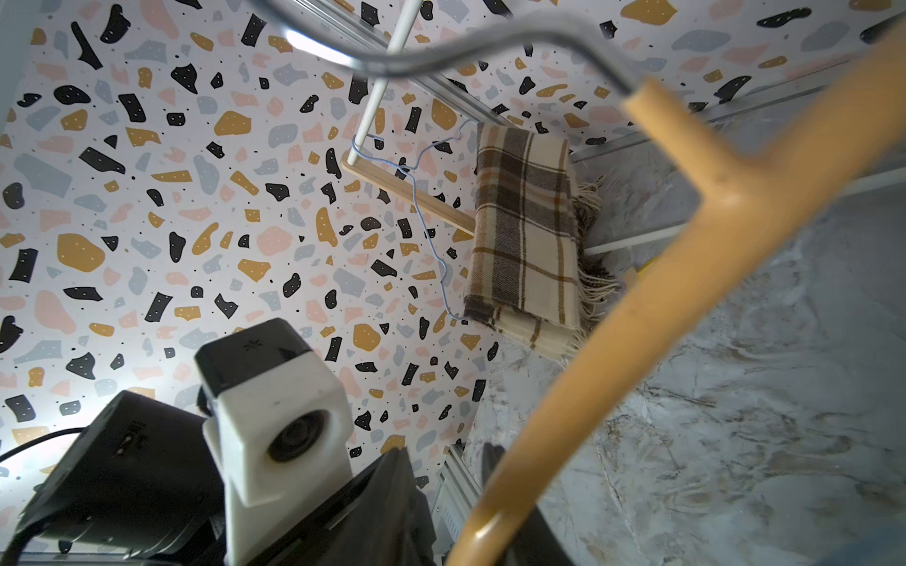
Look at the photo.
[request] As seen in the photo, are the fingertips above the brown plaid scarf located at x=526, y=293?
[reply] No.
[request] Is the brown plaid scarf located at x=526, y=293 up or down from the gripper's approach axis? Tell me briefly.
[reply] Shift down.
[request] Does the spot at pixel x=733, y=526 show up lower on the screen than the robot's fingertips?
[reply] Yes.
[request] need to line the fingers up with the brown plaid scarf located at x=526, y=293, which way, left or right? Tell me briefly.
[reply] From what I can see, right.
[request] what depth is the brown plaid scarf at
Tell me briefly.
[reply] Maybe 47 centimeters.
